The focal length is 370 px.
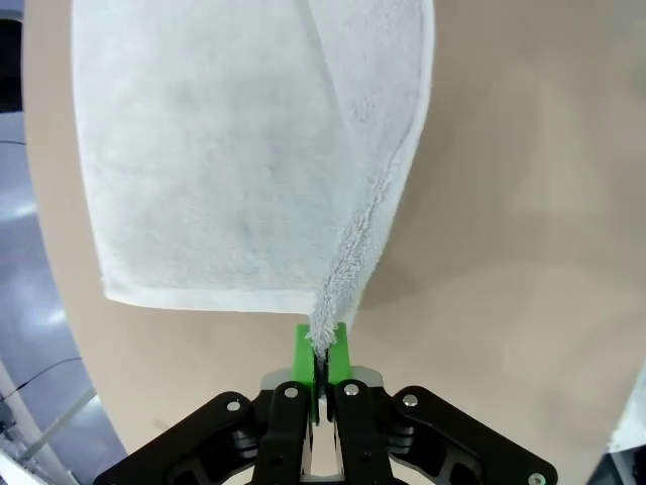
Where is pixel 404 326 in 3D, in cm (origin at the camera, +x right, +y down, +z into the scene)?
(5.9, 5.6, 25.7)

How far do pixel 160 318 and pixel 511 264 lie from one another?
289 mm

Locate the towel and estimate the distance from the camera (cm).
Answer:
[233, 152], 24.1 cm

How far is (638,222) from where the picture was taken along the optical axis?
0.19 meters

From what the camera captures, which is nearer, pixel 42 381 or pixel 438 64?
pixel 438 64

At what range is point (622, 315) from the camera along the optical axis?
216 millimetres

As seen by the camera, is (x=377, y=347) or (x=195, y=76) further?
(x=377, y=347)

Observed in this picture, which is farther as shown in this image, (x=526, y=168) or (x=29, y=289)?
(x=29, y=289)

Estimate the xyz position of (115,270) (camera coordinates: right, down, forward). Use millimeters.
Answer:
(-190, 19, 299)

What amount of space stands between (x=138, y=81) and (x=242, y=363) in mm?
246

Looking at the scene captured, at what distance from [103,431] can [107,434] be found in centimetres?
3.5

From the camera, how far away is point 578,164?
0.20 metres

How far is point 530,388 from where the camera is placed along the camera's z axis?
9.90 inches

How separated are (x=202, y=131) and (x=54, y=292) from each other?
194.5 centimetres

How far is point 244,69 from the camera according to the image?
221 mm

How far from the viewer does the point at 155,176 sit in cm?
25.9

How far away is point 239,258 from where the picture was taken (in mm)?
266

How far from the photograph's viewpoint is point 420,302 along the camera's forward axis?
248 mm
